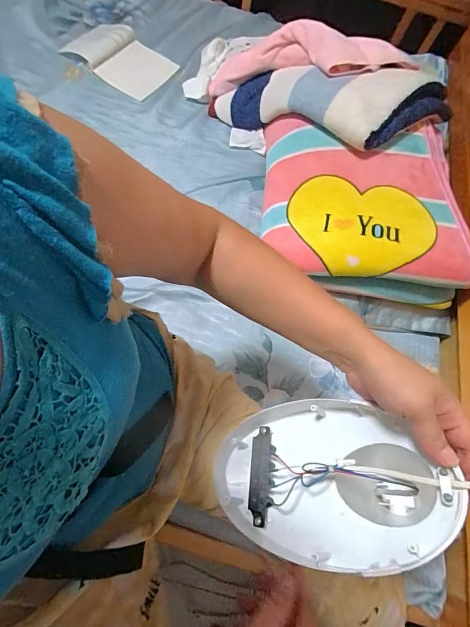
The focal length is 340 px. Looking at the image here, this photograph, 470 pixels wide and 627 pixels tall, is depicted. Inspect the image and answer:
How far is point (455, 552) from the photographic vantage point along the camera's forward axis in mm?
570

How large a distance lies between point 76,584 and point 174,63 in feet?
3.840

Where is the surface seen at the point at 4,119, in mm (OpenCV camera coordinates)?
(-112, -94, 158)

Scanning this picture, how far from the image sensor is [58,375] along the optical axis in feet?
0.761

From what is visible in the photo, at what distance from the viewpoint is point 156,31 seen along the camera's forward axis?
1020mm

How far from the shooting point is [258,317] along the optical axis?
348mm

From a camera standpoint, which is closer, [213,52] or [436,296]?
[436,296]

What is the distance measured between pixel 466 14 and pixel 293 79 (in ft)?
2.519

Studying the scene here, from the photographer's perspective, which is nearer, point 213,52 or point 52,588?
point 52,588

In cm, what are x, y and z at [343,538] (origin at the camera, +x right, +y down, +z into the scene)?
(10.1, 21.0, 32.5)

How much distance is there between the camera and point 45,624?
368 mm

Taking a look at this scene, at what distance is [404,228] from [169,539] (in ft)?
2.223

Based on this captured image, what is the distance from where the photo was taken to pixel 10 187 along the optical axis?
164 millimetres

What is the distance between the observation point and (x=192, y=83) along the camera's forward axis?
0.890 meters

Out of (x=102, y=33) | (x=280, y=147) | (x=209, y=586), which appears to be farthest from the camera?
(x=102, y=33)

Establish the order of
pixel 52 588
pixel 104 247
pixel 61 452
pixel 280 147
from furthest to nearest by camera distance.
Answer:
pixel 280 147, pixel 52 588, pixel 61 452, pixel 104 247

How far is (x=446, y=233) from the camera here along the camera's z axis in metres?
0.627

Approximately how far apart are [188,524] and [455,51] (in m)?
1.458

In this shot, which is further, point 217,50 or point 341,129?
point 217,50

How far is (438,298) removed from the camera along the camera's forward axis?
66.4 centimetres

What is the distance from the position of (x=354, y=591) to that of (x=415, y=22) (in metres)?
1.503

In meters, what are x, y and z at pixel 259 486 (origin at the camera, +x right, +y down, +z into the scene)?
(0.026, 0.184, 0.368)

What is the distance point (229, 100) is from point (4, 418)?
0.925 m
